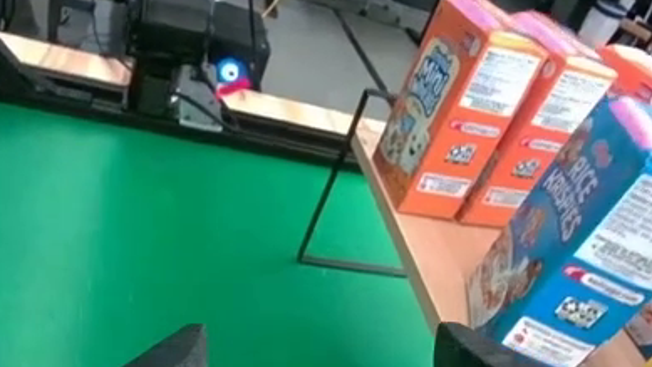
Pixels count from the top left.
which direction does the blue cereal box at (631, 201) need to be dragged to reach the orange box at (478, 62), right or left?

left

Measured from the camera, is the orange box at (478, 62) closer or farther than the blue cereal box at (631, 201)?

farther

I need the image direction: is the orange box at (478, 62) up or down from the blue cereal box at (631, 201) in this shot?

up

